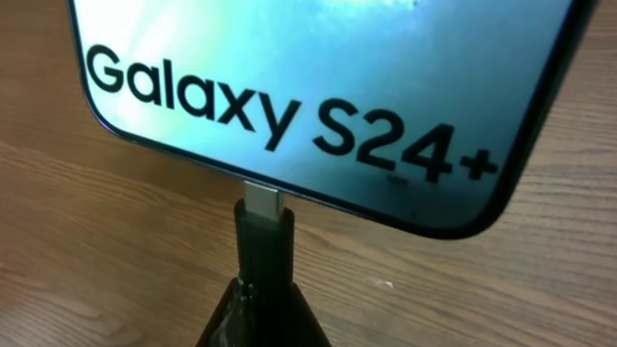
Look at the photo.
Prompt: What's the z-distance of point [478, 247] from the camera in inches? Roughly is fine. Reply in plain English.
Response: The photo places point [478, 247] at a depth of 14 inches.

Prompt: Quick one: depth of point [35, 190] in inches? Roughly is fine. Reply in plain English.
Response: The camera is separated from point [35, 190] by 21 inches.

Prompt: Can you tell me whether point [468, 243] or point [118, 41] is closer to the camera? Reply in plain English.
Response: Of point [468, 243] and point [118, 41], the lower depth value goes to point [118, 41].

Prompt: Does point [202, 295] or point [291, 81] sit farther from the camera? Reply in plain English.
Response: Of point [202, 295] and point [291, 81], the more remote from the camera is point [202, 295].

